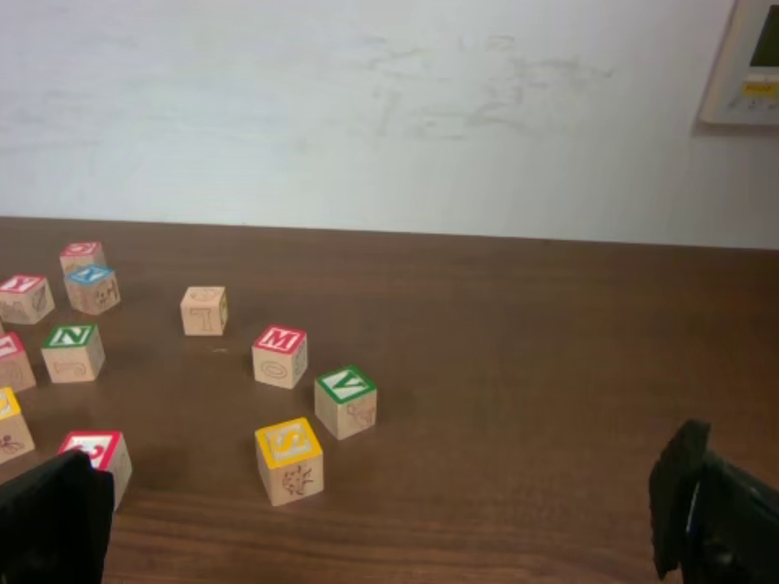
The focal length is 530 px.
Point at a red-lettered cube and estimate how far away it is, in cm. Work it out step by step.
Pixel: (101, 443)
Edges: (80, 432), (129, 481)
Size in pixels = √((129 - 80)² + (481 - 432)²) = 69 px
Physical size ≈ 3.9 cm
Distance from the camera = focal length × physical size / size in pixels = 530 × 3.9 / 69 = 30.0 cm
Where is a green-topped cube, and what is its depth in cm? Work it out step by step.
Pixel: (346, 390)
Edges: (336, 372), (357, 431)
Size in pixels = √((357 - 336)² + (431 - 372)²) = 63 px
Physical size ≈ 4.0 cm
Distance from the camera = focal length × physical size / size in pixels = 530 × 4.0 / 63 = 33.7 cm
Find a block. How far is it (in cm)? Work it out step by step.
Pixel: (288, 445)
Edges: (280, 423), (300, 497)
Size in pixels = √((300 - 280)² + (497 - 423)²) = 77 px
Physical size ≈ 4.1 cm
Distance from the camera = focal length × physical size / size in pixels = 530 × 4.1 / 77 = 28.2 cm
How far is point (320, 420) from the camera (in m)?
0.347
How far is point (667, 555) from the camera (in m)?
0.087
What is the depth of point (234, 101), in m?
0.562
